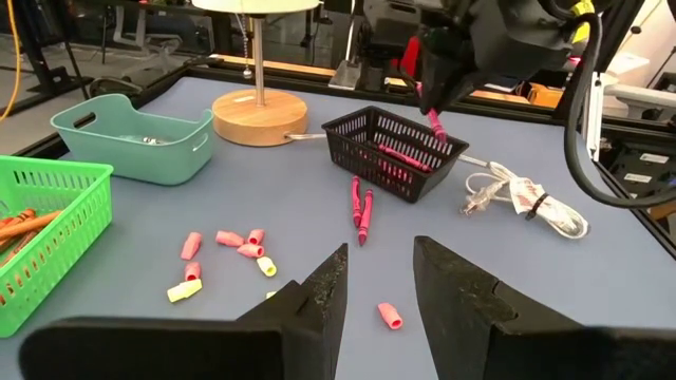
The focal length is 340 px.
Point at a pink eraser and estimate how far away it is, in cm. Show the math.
Location: (388, 311)
Edges: (383, 303), (397, 328)
Span in pixels = sqrt((397 - 383)**2 + (328 - 303)**2) = 29 px
True span ~ 2.3 cm
Depth = focal length * true span / span in pixels = 340 * 2.3 / 29 = 27.0 cm
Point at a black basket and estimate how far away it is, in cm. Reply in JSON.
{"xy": [372, 127], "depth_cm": 48.8}
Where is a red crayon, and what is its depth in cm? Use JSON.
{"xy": [364, 225], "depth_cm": 35.3}
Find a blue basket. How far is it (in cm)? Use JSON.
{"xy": [155, 148], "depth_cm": 34.5}
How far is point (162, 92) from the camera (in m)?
0.589
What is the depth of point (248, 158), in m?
0.448
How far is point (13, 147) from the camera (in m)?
1.808
